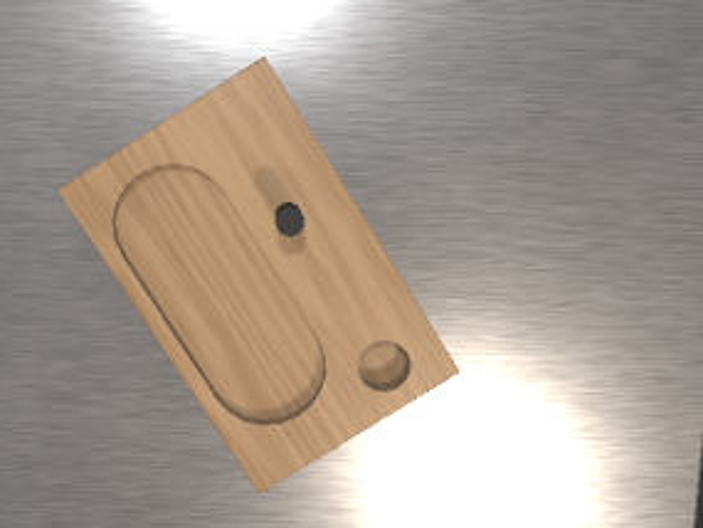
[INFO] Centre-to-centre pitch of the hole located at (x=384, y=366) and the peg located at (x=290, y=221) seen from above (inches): 2.3
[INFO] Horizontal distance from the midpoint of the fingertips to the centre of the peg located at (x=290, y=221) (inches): 1.4
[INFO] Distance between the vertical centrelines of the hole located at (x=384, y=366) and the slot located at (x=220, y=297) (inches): 2.3
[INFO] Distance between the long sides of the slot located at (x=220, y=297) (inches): 1.6
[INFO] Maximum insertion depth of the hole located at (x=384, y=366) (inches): 0.4
